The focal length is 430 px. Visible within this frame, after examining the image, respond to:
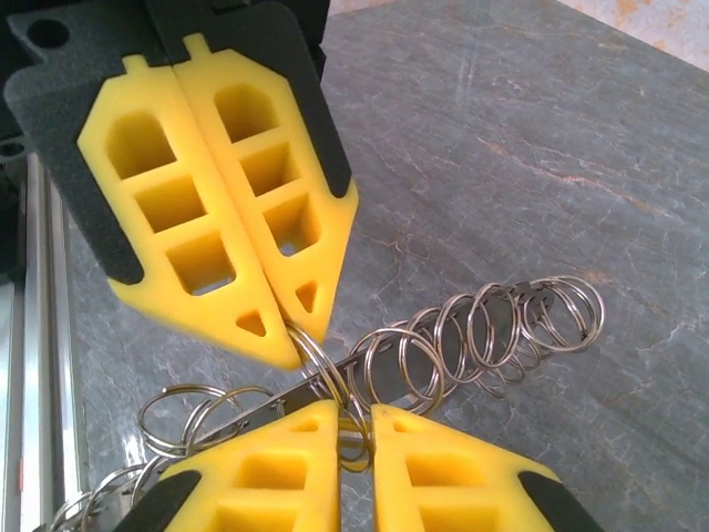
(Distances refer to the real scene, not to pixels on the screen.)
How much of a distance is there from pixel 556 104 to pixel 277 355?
489 mm

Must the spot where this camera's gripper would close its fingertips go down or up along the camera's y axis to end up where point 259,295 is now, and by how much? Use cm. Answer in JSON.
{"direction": "up", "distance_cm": 2.9}

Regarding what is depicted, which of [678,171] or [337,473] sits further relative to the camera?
[678,171]

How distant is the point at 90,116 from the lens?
75 millimetres

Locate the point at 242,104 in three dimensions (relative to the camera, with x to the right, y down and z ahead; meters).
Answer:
(-0.024, -0.033, 0.089)

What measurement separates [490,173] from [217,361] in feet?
0.939

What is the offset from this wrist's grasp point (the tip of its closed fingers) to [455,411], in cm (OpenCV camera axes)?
(5.9, 5.6, 17.0)

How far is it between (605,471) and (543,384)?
0.056 metres

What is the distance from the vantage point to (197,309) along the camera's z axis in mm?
82

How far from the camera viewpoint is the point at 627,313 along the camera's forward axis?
30.3 cm

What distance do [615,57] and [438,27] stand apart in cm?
23.3

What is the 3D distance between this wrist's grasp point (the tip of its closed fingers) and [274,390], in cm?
19.5

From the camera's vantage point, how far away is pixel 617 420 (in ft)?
0.841

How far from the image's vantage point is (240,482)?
0.221ft

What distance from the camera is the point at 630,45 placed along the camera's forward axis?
556 millimetres

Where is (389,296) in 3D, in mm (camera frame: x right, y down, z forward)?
(22, 25, 318)

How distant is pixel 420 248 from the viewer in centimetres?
34.7

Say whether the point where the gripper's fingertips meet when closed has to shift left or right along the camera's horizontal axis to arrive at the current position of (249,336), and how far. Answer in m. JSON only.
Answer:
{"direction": "left", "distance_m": 0.022}

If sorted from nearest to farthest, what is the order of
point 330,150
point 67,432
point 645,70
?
point 330,150
point 67,432
point 645,70

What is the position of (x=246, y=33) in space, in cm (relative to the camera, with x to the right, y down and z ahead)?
(-2.2, -4.5, 8.5)

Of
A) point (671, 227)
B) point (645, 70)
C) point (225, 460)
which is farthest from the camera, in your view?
point (645, 70)

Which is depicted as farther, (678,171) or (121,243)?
(678,171)

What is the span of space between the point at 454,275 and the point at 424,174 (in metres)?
0.119

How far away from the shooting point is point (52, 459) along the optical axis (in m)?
0.255

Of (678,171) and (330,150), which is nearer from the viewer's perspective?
(330,150)

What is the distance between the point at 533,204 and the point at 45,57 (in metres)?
0.364

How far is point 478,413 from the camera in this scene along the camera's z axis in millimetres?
262
